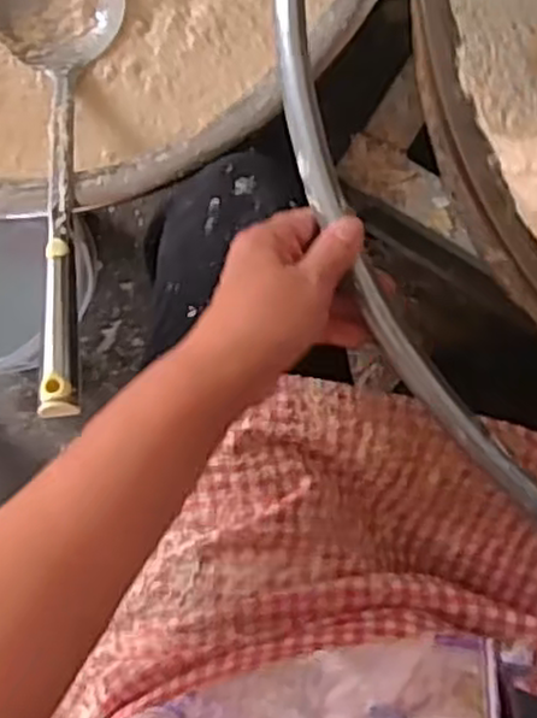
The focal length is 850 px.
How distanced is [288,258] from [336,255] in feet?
0.08

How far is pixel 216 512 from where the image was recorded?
485 millimetres

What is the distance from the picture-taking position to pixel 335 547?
0.50m

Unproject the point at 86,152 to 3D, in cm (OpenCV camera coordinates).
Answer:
(-14.0, -15.9, 63.4)

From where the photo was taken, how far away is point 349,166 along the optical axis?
63.9 centimetres

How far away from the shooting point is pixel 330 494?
1.680 feet

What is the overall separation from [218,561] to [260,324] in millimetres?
151

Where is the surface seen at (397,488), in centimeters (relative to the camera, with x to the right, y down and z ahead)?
(7.3, 7.3, 52.3)

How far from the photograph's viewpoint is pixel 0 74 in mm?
633

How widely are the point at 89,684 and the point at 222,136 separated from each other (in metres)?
0.35

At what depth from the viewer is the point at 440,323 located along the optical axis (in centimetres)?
98.7

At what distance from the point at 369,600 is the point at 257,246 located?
7.92 inches

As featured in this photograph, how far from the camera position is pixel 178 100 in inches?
24.92

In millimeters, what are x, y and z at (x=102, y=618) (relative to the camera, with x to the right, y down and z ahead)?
(-74, 114, 389)

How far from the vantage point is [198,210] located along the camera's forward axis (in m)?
0.53

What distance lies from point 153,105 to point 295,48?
0.21 meters

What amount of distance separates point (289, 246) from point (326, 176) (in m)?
0.05

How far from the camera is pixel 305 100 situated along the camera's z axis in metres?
0.46
